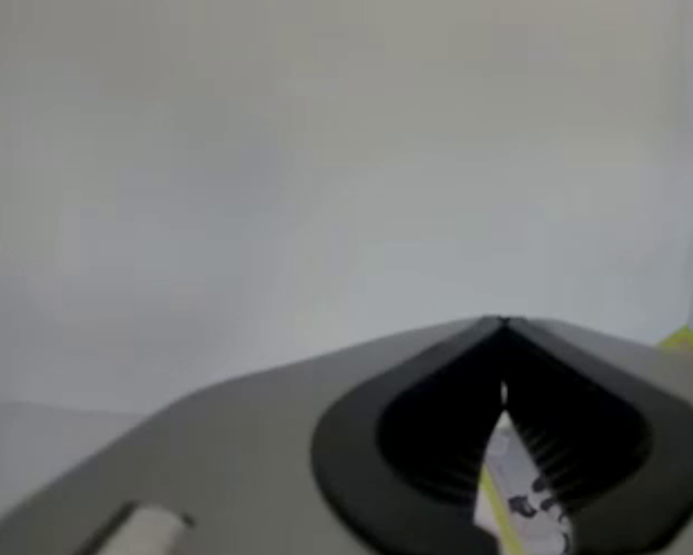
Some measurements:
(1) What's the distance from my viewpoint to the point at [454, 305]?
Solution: 59 cm
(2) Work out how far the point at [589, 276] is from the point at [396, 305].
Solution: 50 cm
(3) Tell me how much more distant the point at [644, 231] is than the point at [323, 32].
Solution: 34 cm
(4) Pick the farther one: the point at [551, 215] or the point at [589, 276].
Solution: the point at [589, 276]
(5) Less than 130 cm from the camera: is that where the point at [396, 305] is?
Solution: yes
